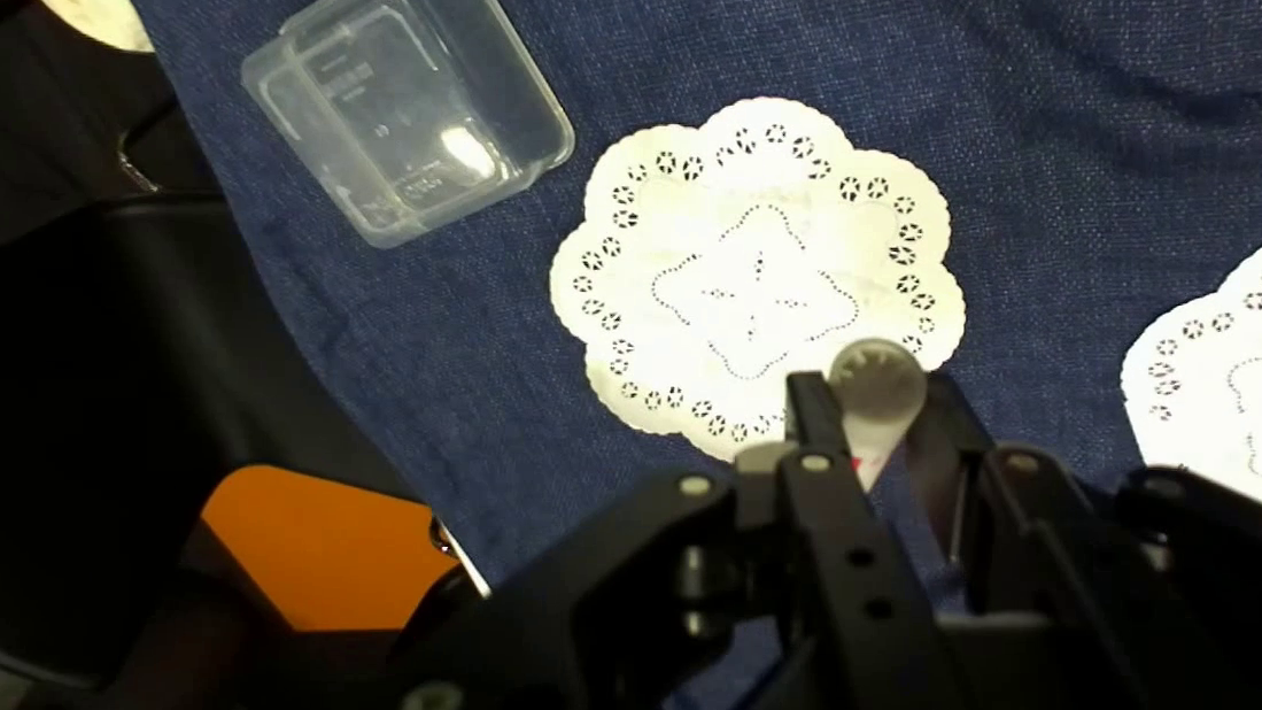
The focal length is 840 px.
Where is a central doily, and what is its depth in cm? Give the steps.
Position in the image: (742, 264)
Endpoints: (581, 341), (934, 185)
Size in pixels = √((934 − 581)² + (341 − 185)²) = 386 px
True size ≈ 24.0 cm
Distance from the camera = focal length × true size ÷ size in pixels = 840 × 24.0 ÷ 386 = 52.2 cm
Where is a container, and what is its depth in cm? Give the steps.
Position in the image: (410, 97)
Endpoints: (305, 164), (517, 36)
Size in pixels = √((517 − 305)² + (164 − 36)²) = 248 px
True size ≈ 13.0 cm
Distance from the camera = focal length × true size ÷ size in pixels = 840 × 13.0 ÷ 248 = 44.0 cm
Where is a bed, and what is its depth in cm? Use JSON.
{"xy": [1097, 185], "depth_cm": 43.7}
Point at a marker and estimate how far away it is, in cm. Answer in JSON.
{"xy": [879, 381], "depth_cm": 16.1}
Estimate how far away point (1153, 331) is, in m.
0.48
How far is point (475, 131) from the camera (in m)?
0.42
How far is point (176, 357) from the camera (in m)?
0.93
